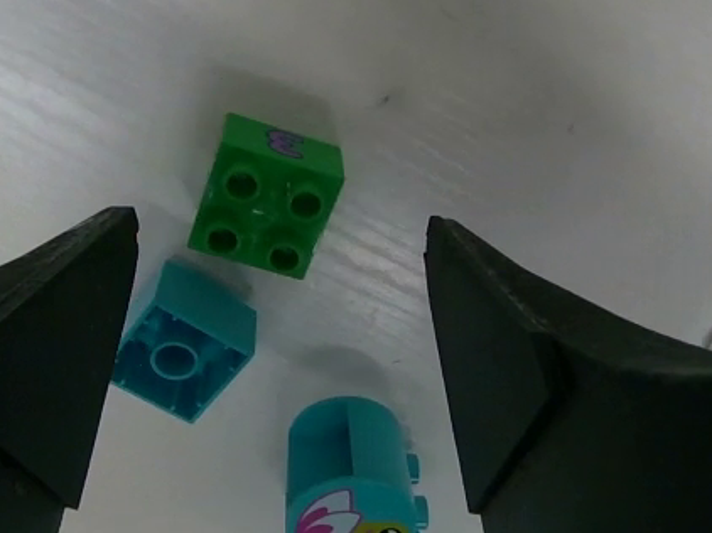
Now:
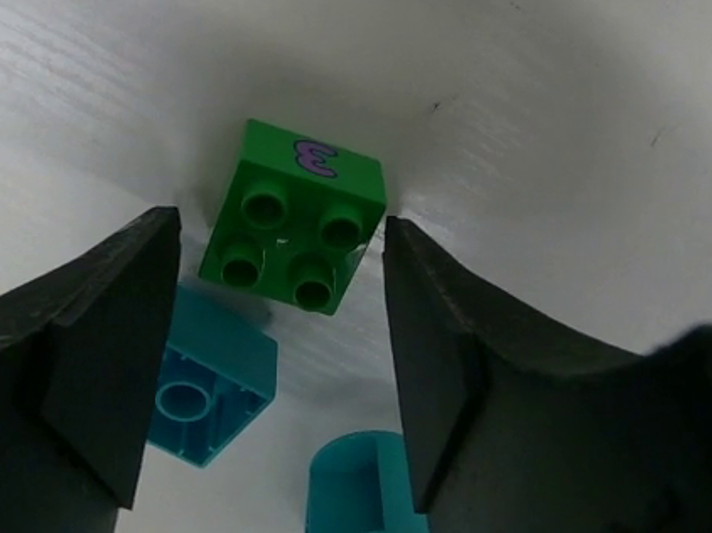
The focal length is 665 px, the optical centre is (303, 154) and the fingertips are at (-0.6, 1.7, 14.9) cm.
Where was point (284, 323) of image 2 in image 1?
[263, 292]
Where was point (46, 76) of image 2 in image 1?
[55, 79]
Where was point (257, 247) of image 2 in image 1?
[236, 218]
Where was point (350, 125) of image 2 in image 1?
[314, 116]
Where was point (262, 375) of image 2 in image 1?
[243, 335]
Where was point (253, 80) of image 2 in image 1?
[231, 79]
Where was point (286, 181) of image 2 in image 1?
[260, 162]
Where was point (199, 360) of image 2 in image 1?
[189, 320]
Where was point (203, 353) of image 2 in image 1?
[192, 314]
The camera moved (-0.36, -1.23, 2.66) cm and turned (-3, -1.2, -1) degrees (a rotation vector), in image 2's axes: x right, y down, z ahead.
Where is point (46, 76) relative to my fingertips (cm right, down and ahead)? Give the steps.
Same point in image 1: (55, 79)
Lens distortion: small
With the camera's turn undone = (55, 79) rotated by (3, 1.2, 1) degrees = (71, 40)
Parallax in y = 40 − 76 = -36 px
Pixels from centre = 40 − 154 = -114 px
Depth = (focal length × move down − pixels from centre × move ahead) ÷ parallax = (665 × (-1.23) − (-114) × 2.66) ÷ (-36) = (-817.95 − (-303.24)) ÷ (-36) = -514.71 ÷ (-36) = 14.3 cm
Right of the camera = (x − centre x) × depth ÷ focal length = (46 − 303) × 14.3 ÷ 665 = -5.5 cm
Down from the camera = (y − centre y) × depth ÷ focal length = (76 − 154) × 14.3 ÷ 665 = -1.7 cm
Offset = (right, down, depth) − fingertips = (-5.5, -1.7, 14.3) − (-0.6, 1.7, 14.9) = (-4.9, -3.4, -0.6) cm
Between the fingers? no
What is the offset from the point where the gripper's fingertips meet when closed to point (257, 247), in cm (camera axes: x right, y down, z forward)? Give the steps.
Same point in image 1: (236, 218)
Lens distortion: small
With the camera's turn undone = (236, 218) rotated by (3, 1.2, 1) degrees = (249, 182)
Parallax in y = 182 − 247 = -65 px
Pixels from centre = 182 − 154 = 28 px
Depth = (focal length × move down − pixels from centre × move ahead) ÷ parallax = (665 × (-1.23) − 28 × 2.66) ÷ (-65) = (-817.95 − 74.48) ÷ (-65) = -892.43 ÷ (-65) = 13.7 cm
Right of the camera = (x − centre x) × depth ÷ focal length = (257 − 303) × 13.7 ÷ 665 = -0.9 cm
Down from the camera = (y − centre y) × depth ÷ focal length = (247 − 154) × 13.7 ÷ 665 = 1.9 cm
Offset = (right, down, depth) − fingertips = (-0.9, 1.9, 13.7) − (-0.6, 1.7, 14.9) = (-0.3, 0.2, -1.2) cm
Between the fingers? yes
